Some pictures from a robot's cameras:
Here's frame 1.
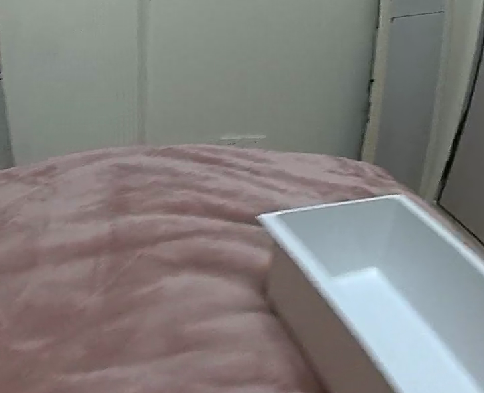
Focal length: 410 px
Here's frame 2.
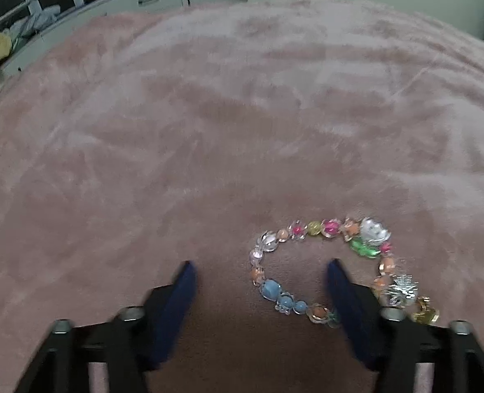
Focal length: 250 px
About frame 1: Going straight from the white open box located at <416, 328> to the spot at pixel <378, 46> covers 124 cm.
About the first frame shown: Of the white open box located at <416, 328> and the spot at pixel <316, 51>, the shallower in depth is the white open box located at <416, 328>.
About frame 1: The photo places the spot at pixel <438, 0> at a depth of 140 cm.
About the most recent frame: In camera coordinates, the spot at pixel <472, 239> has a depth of 12 cm.
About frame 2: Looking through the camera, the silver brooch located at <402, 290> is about 11 cm away.
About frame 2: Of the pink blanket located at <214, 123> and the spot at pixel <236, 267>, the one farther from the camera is the pink blanket located at <214, 123>.
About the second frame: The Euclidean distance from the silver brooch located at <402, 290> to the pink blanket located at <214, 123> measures 17 cm.
